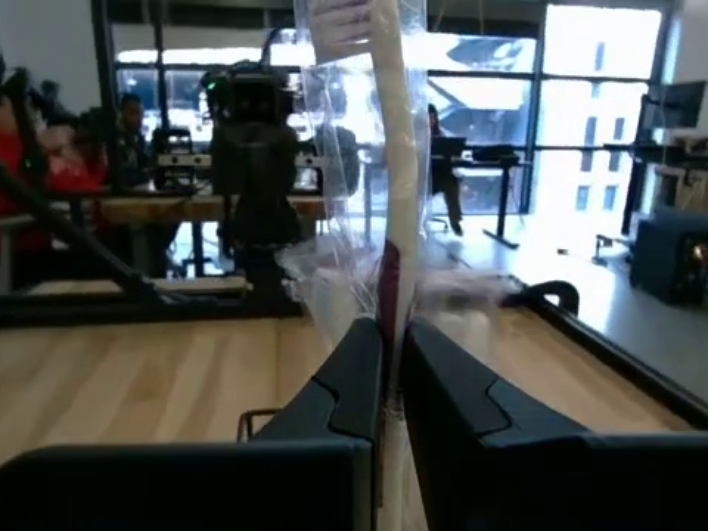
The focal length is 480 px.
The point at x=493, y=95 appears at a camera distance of 4316 millimetres.
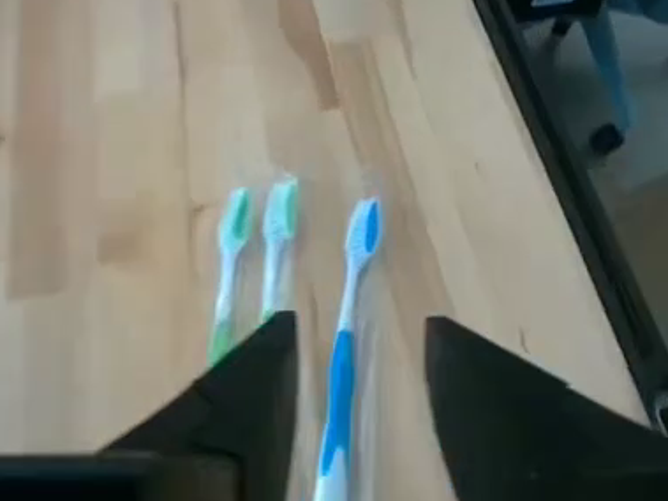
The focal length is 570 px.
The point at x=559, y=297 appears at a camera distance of 274 millimetres.
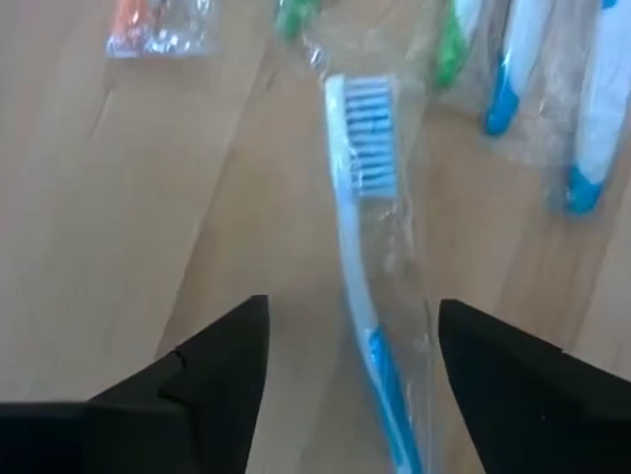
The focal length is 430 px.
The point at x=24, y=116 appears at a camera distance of 100 millimetres.
